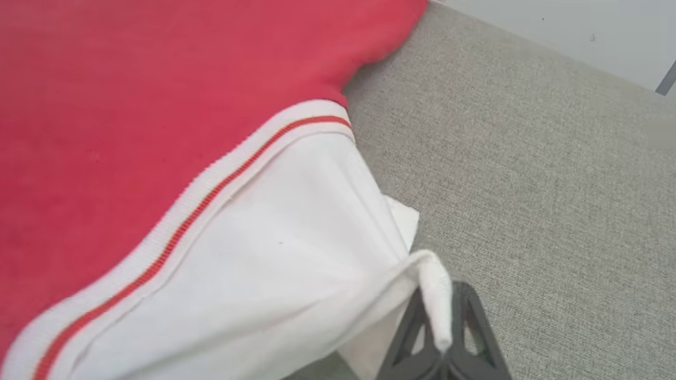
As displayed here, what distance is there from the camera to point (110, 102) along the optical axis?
21.1 cm

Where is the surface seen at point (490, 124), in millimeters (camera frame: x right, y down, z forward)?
(86, -38, 257)

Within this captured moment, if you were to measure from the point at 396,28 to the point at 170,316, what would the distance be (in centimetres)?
22.6

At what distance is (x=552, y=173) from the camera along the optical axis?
23.6cm

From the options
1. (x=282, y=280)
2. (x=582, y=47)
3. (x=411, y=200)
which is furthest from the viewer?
(x=582, y=47)

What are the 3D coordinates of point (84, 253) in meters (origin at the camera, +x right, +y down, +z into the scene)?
(-0.074, 0.019, 0.155)

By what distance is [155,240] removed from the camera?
154 mm

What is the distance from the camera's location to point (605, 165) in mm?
249

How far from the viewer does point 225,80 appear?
0.738 ft

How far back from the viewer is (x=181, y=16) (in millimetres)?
269

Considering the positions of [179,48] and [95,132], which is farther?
[179,48]

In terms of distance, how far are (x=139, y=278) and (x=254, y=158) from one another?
5.1 centimetres

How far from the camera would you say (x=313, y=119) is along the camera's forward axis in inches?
6.82

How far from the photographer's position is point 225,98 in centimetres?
21.3

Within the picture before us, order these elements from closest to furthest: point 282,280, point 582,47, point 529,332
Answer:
point 282,280 → point 529,332 → point 582,47

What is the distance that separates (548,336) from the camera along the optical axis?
0.170 m

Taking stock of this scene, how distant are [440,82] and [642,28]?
1.229 feet

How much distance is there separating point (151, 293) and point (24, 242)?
5.0cm

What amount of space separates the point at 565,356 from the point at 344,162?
114 mm

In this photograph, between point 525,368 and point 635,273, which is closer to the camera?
point 525,368

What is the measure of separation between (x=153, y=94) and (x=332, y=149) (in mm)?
95

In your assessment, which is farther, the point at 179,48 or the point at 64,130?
the point at 179,48

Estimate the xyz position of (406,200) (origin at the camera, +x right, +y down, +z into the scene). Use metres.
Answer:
(0.031, 0.005, 0.209)
